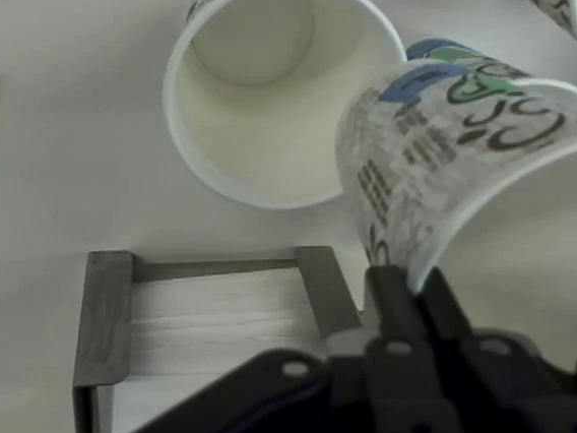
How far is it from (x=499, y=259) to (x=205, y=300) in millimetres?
208

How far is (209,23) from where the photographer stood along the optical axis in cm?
35.4

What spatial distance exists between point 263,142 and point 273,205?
2.54 inches

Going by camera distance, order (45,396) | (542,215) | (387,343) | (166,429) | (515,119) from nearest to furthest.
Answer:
(166,429) → (387,343) → (515,119) → (542,215) → (45,396)

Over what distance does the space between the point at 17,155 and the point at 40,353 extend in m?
0.129

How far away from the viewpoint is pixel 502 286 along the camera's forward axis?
0.218m

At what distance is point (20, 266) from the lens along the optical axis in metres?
0.405

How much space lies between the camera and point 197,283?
16.00 inches

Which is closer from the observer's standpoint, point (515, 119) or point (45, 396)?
point (515, 119)

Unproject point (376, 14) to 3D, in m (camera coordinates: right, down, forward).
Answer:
(0.030, -0.068, 0.253)

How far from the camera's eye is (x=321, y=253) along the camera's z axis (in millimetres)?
427

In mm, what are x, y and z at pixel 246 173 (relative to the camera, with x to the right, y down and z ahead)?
(-17, -17, 291)

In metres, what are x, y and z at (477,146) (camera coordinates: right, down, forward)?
(0.041, -0.015, 0.164)

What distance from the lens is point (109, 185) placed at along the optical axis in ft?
1.281

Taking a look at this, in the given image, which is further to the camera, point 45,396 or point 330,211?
point 45,396

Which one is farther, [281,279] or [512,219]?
[281,279]

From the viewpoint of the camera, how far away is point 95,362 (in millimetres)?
331

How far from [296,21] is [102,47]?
0.307ft

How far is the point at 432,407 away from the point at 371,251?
0.089m

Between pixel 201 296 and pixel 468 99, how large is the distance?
243mm

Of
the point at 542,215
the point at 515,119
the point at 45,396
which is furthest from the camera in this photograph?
the point at 45,396

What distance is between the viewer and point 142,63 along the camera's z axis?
14.21 inches

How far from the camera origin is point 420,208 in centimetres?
16.4
